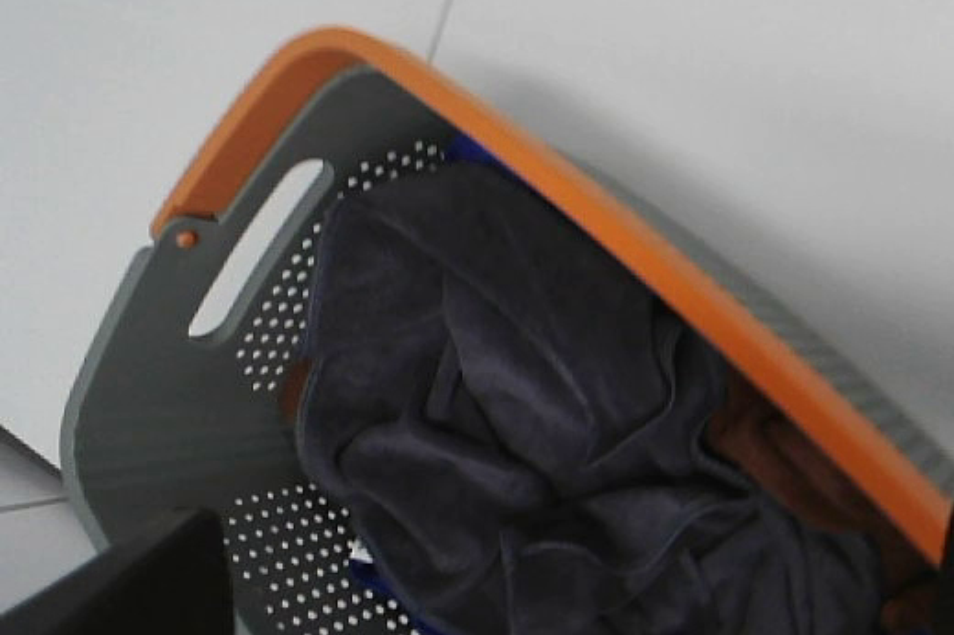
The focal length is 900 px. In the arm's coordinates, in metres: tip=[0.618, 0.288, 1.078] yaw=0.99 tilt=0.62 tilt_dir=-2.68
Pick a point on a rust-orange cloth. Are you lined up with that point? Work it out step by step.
Rust-orange cloth: at (787, 457)
Going straight down, the gripper lands at: (869, 418)
Offset right in the image ≈ -0.047 m
Offset up in the image ≈ -0.030 m
Image right, in the arm's axes = (cos(yaw), sin(yaw)) = (cos(0.99), sin(0.99)) = (0.549, 0.836)
Image up, in the arm's axes = (-sin(yaw), cos(yaw)) = (-0.836, 0.549)
Move = offset right × image right + offset up × image up = -0.047 × (0.549, 0.836) + (-0.030) × (-0.836, 0.549) = (-0.001, -0.056) m
Goal = tip + move = (0.618, 0.288) + (-0.001, -0.056) = (0.617, 0.232) m
Length of the move = √((-0.001)² + (-0.056)²) = 0.056 m
Lined up (within 0.02 m)? 0.056 ≥ 0.02, so no
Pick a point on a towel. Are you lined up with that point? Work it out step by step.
Towel: at (551, 485)
Going straight down, the gripper lands at: (869, 418)
Offset right in the image ≈ -0.183 m
Offset up in the image ≈ -0.067 m
Image right, in the arm's axes = (cos(yaw), sin(yaw)) = (cos(0.99), sin(0.99)) = (0.549, 0.836)
Image up, in the arm's axes = (-sin(yaw), cos(yaw)) = (-0.836, 0.549)
Move = offset right × image right + offset up × image up = -0.183 × (0.549, 0.836) + (-0.067) × (-0.836, 0.549) = (-0.044, -0.190) m
Goal = tip + move = (0.618, 0.288) + (-0.044, -0.190) = (0.574, 0.098) m
Length of the move = √((-0.044)² + (-0.190)²) = 0.195 m
Lined up (within 0.02 m)? 0.195 ≥ 0.02, so no
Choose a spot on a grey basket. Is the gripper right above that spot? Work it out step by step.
Grey basket: at (149, 426)
Going straight down, the gripper lands at: (869, 418)
Offset right in the image ≈ -0.338 m
Offset up in the image ≈ -0.037 m
Image right, in the arm's axes = (cos(yaw), sin(yaw)) = (cos(0.99), sin(0.99)) = (0.549, 0.836)
Image up, in the arm's axes = (-sin(yaw), cos(yaw)) = (-0.836, 0.549)
Move = offset right × image right + offset up × image up = -0.338 × (0.549, 0.836) + (-0.037) × (-0.836, 0.549) = (-0.155, -0.303) m
Goal = tip + move = (0.618, 0.288) + (-0.155, -0.303) = (0.463, -0.015) m
Length of the move = √((-0.155)² + (-0.303)²) = 0.340 m
Lined up (within 0.02 m)? 0.340 ≥ 0.02, so no
